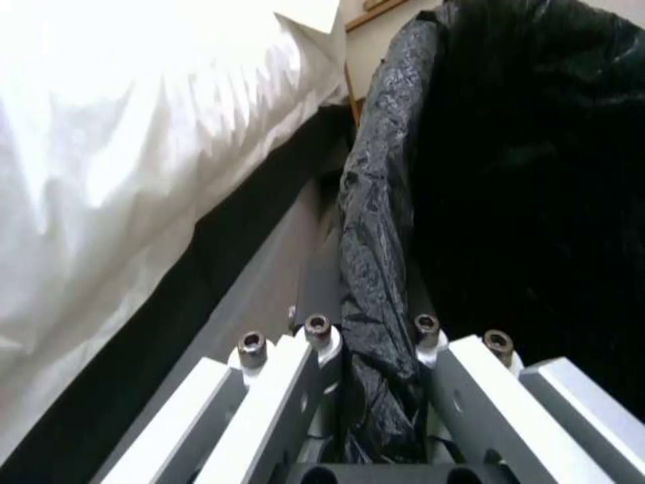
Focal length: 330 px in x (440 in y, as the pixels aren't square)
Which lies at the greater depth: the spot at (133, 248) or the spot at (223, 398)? the spot at (133, 248)
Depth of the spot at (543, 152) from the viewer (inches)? 7.0 in
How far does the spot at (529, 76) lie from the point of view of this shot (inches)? 6.2 in
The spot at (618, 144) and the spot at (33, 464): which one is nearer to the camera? the spot at (618, 144)
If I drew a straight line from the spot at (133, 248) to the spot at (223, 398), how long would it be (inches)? 12.6 in
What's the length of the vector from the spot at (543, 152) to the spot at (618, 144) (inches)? 1.2 in
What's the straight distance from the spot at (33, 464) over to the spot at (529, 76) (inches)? 16.6 in
